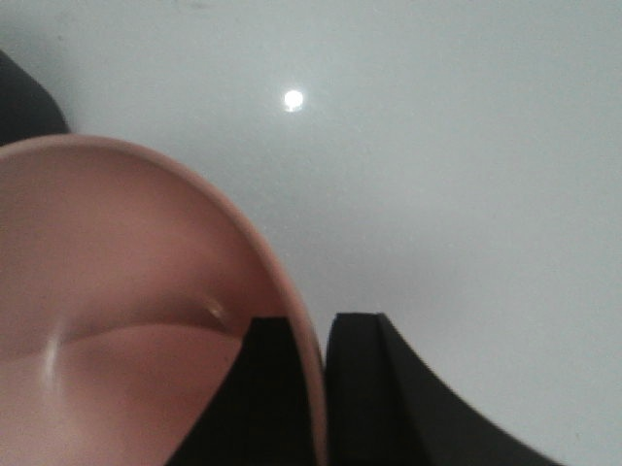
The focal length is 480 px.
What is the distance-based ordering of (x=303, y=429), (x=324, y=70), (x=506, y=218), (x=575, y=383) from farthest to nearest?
(x=324, y=70) → (x=506, y=218) → (x=575, y=383) → (x=303, y=429)

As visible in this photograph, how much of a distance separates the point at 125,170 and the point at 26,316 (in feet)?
0.199

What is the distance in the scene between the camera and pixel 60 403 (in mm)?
155

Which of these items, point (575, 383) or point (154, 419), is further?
point (575, 383)

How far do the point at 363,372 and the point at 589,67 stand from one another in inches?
10.22

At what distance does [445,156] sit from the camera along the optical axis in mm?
265

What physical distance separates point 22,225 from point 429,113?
0.212 metres

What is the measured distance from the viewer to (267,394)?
3.45 inches

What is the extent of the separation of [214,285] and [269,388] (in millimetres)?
73

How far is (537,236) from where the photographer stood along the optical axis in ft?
0.814

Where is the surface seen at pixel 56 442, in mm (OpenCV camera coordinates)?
(-79, 69, 151)

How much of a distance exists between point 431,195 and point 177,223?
6.12 inches

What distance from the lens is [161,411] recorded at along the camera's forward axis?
0.508ft

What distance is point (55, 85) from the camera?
303 millimetres

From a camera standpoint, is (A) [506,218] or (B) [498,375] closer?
(B) [498,375]

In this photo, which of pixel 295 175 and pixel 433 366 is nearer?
pixel 433 366

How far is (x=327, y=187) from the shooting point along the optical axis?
266mm

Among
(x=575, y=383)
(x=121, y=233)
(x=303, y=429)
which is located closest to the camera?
(x=303, y=429)

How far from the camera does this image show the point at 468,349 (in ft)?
0.767

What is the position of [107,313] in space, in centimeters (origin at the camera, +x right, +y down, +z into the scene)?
(-6.7, 3.0, 16.0)

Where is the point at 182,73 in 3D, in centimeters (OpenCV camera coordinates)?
(-7.8, -9.2, 29.8)

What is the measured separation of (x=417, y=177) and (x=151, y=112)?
0.163m

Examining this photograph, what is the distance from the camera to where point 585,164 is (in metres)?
0.256
